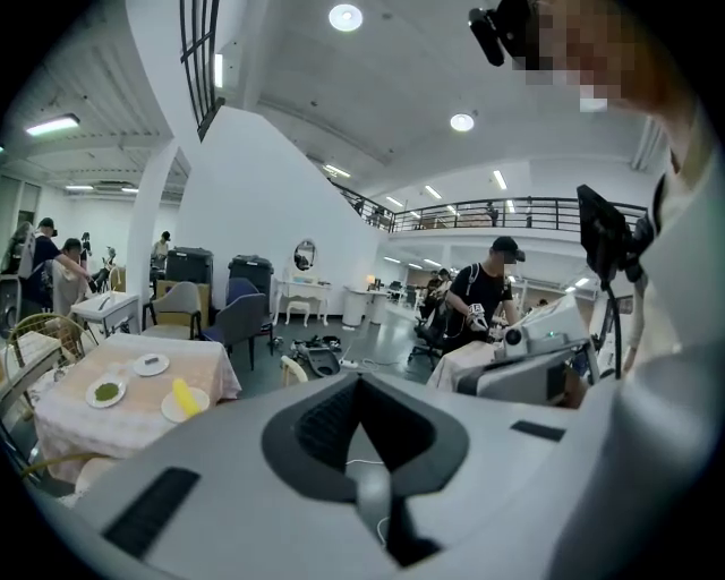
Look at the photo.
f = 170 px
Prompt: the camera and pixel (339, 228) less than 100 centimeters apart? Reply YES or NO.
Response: NO

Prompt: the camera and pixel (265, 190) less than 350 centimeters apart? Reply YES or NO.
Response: YES

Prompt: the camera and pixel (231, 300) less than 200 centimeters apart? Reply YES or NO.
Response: YES

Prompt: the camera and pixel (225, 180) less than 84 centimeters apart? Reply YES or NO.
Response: NO

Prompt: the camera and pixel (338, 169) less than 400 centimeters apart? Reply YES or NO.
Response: NO

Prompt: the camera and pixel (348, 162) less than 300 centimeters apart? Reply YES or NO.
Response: NO

